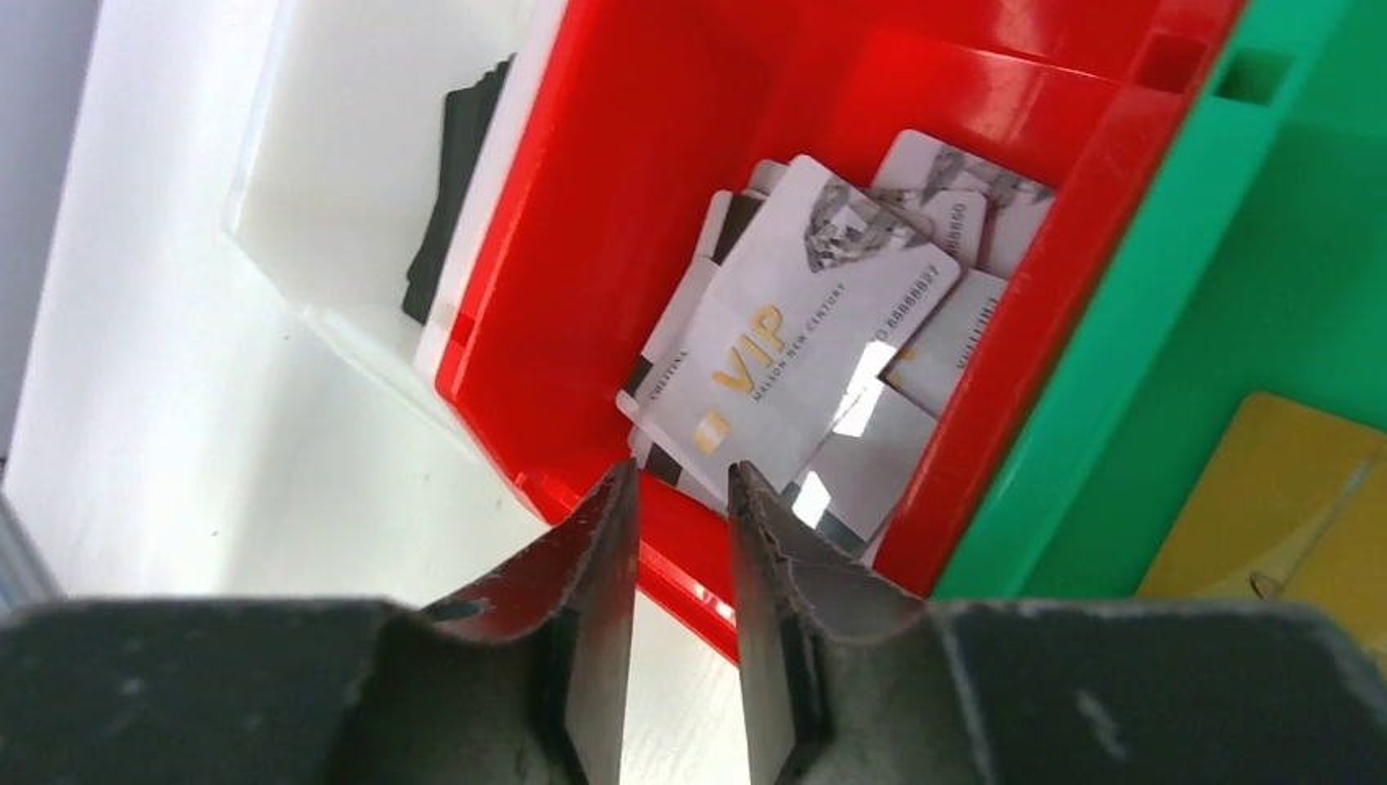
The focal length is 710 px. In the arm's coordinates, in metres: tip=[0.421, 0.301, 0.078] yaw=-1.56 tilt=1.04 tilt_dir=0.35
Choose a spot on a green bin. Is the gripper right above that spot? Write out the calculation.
Green bin: at (1240, 301)
Spot straight below the gripper: (795, 464)
Error right in the picture: about 0.104 m
Error up in the picture: about 0.036 m
Picture right, in the arm's axes = (cos(yaw), sin(yaw)) = (cos(-1.56), sin(-1.56)) = (0.011, -1.000)
Picture up, in the arm's axes = (-sin(yaw), cos(yaw)) = (1.000, 0.011)
Move = error right * picture right + error up * picture up = 0.104 * (0.011, -1.000) + 0.036 * (1.000, 0.011) = (0.037, -0.104) m
New position = tip + move = (0.421, 0.301) + (0.037, -0.104) = (0.458, 0.197) m
Length of the move = sqrt(0.037^2 + (-0.104)^2) = 0.110 m
Lined up (within 0.02 m)? 0.110 >= 0.02, so no
